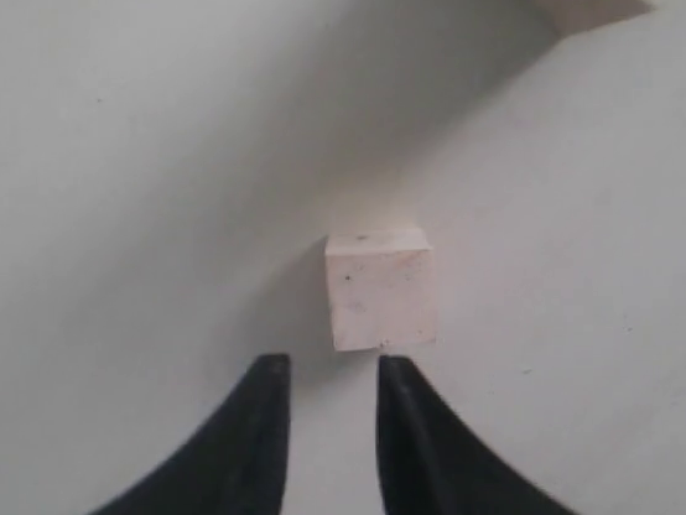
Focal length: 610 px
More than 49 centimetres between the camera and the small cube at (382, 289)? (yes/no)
no
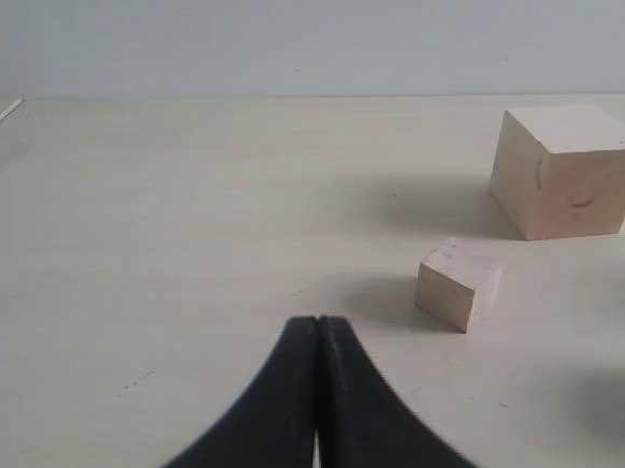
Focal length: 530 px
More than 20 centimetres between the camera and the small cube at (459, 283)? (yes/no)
yes
